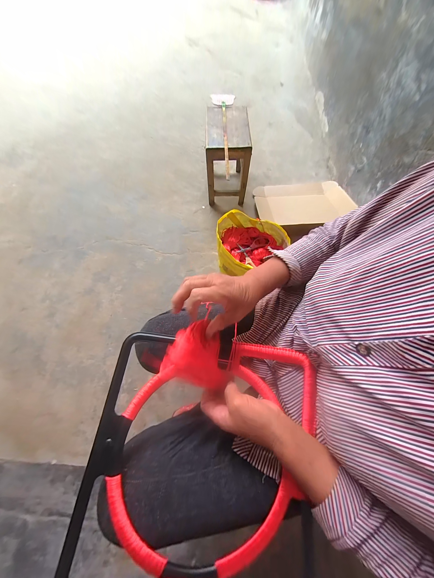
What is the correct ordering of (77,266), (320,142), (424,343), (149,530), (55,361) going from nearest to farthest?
(424,343), (149,530), (55,361), (77,266), (320,142)

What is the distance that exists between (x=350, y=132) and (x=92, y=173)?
52.03 inches

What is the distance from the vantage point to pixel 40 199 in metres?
1.037

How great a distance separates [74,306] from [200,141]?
1.150m

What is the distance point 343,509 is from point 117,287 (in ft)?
3.015

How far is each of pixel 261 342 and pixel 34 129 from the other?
1.889m

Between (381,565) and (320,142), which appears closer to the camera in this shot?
(381,565)

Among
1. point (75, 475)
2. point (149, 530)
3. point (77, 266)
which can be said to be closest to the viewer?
point (149, 530)

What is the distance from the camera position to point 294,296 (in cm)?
39.2

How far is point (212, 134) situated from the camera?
2.512ft

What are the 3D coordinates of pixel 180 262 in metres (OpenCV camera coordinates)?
(-0.175, -0.123, 0.905)

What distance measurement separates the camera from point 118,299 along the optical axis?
84.3 centimetres

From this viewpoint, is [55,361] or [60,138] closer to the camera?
[55,361]

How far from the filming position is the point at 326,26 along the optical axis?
3.135 ft

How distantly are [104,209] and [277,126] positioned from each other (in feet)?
3.543

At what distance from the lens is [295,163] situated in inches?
42.29

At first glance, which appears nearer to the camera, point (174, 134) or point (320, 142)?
point (320, 142)

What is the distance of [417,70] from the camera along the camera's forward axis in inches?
21.80

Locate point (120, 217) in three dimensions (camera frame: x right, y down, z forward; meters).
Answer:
(-0.503, -0.373, 0.999)

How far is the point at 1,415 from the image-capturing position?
0.690 metres

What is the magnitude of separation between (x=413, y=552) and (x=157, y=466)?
301 millimetres

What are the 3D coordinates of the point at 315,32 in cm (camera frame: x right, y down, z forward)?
(52.9, -137.7, 102.6)

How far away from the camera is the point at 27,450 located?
0.658m
